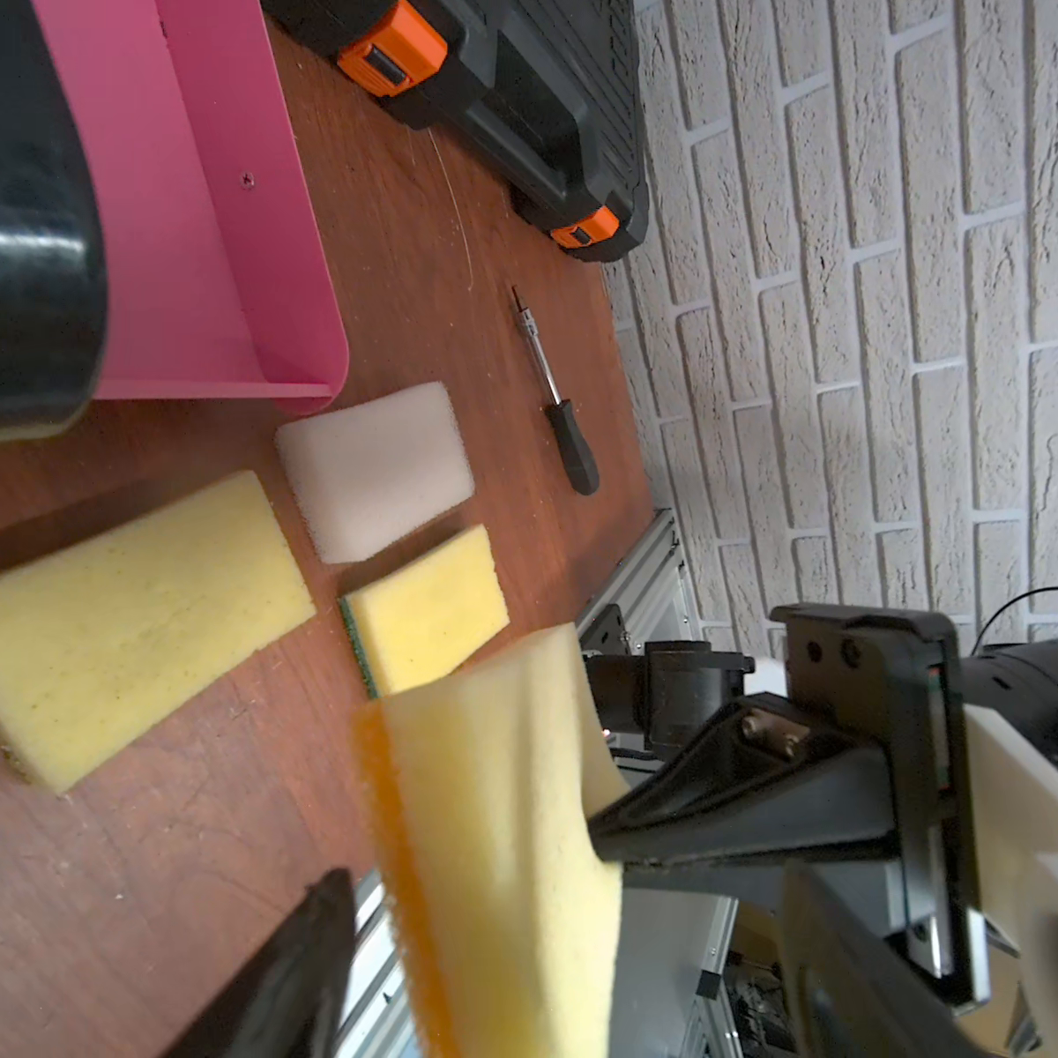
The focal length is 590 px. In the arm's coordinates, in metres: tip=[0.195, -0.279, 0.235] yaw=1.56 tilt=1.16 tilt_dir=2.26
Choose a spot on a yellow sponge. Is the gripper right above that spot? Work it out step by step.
Yellow sponge: pixel (83, 641)
Spot straight below the gripper: (32, 764)
Error right in the picture ~ 0.010 m
Error up in the picture ~ 0.038 m
Picture right, in the arm's axes = (cos(yaw), sin(yaw)) = (cos(1.56), sin(1.56)) = (0.011, 1.000)
Picture up, in the arm's axes = (-sin(yaw), cos(yaw)) = (-1.000, 0.011)
Move = error right * picture right + error up * picture up = 0.010 * (0.011, 1.000) + 0.038 * (-1.000, 0.011) = (-0.038, 0.010) m
Goal = tip + move = (0.195, -0.279) + (-0.038, 0.010) = (0.157, -0.269) m
Distance to move = sqrt((-0.038)**2 + 0.010**2) = 0.039 m
Lined up (within 0.02 m)? 0.039 >= 0.02, so no
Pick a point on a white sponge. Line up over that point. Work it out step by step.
White sponge: pixel (376, 460)
Spot straight below the gripper: (32, 764)
Error right in the picture ~ 0.127 m
Error up in the picture ~ 0.129 m
Picture right, in the arm's axes = (cos(yaw), sin(yaw)) = (cos(1.56), sin(1.56)) = (0.011, 1.000)
Picture up, in the arm's axes = (-sin(yaw), cos(yaw)) = (-1.000, 0.011)
Move = error right * picture right + error up * picture up = 0.127 * (0.011, 1.000) + 0.129 * (-1.000, 0.011) = (-0.128, 0.128) m
Goal = tip + move = (0.195, -0.279) + (-0.128, 0.128) = (0.067, -0.151) m
Distance to move = sqrt((-0.128)**2 + 0.128**2) = 0.181 m
Lined up already (within 0.02 m)? 0.181 >= 0.02, so no
